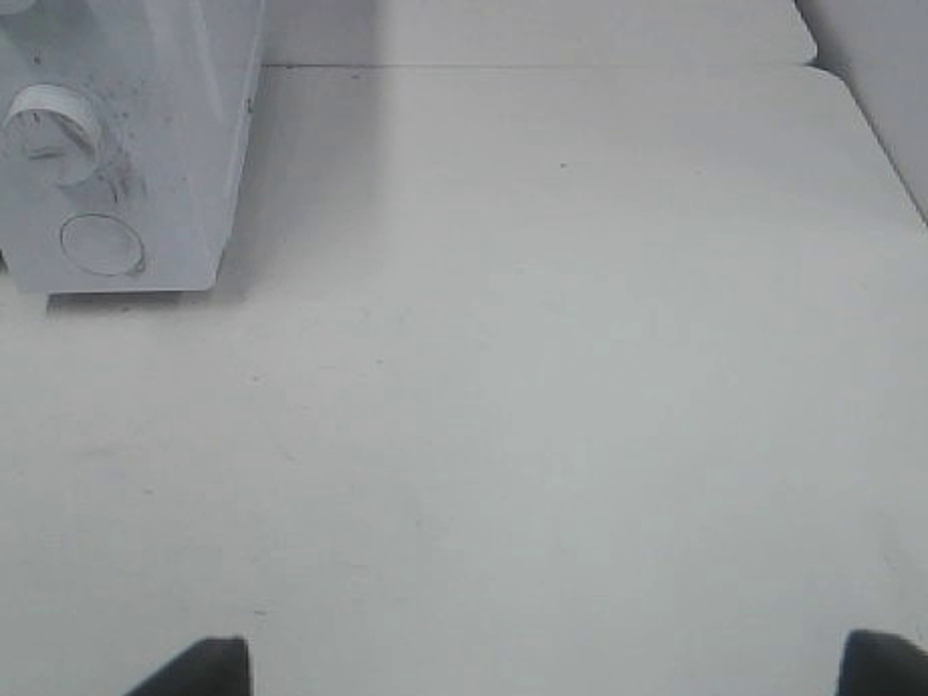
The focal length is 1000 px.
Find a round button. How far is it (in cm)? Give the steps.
Position in the image: (97, 243)
Endpoints: (61, 245), (142, 245)
Apparent size = 142 − 61 = 81 px
Actual size ≈ 3.6 cm
Depth = focal length × actual size ÷ apparent size = 1000 × 3.6 ÷ 81 = 44.4 cm
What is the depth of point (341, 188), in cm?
59.1
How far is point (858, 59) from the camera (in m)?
0.69
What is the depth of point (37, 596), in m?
0.40
